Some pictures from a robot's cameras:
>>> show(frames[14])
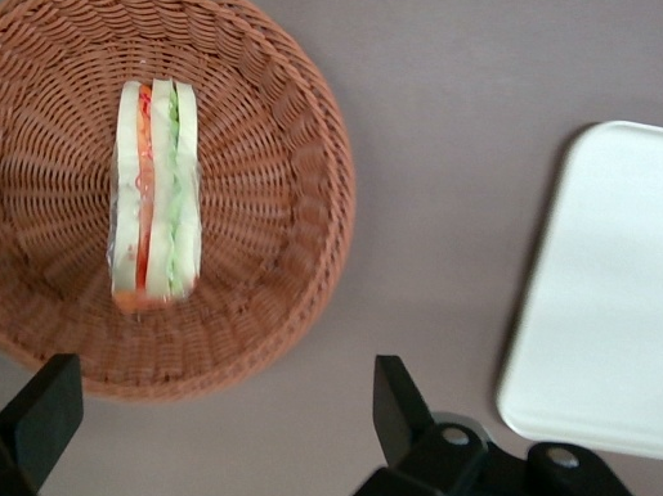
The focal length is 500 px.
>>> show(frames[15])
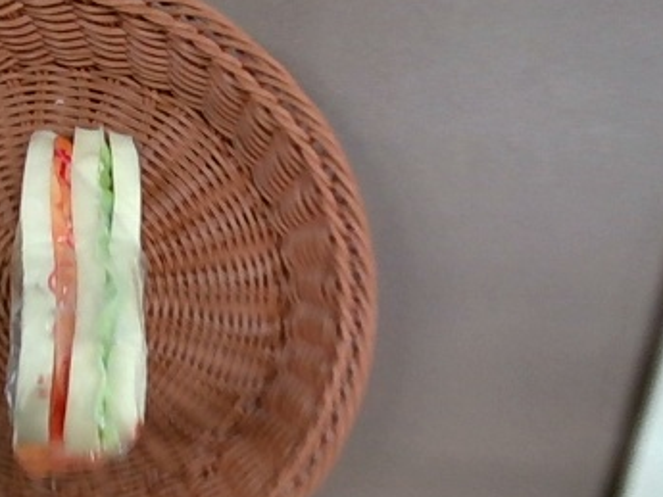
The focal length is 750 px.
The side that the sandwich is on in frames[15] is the left.
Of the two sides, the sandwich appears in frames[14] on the left.
